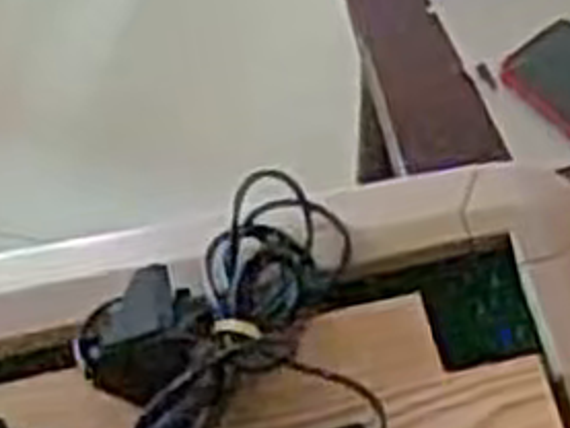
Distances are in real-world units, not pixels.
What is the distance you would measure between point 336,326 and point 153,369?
0.274 ft

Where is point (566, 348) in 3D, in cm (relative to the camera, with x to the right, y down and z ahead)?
(12.4, 5.9, 68.0)

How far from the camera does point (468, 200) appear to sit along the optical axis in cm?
72.8

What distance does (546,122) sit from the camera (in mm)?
1155

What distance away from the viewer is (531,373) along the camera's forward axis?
0.666 metres

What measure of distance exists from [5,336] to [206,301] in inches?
3.81

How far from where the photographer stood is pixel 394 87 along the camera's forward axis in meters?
1.182

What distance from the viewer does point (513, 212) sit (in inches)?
28.23

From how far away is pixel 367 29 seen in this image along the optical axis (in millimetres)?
1188

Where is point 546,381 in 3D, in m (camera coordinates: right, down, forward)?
(0.112, 0.072, 0.664)

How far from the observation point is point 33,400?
665 millimetres

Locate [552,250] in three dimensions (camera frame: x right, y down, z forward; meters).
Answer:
(0.122, 0.016, 0.706)

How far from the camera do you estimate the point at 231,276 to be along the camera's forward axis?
2.257 feet

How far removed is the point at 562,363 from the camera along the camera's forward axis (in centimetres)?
67.9
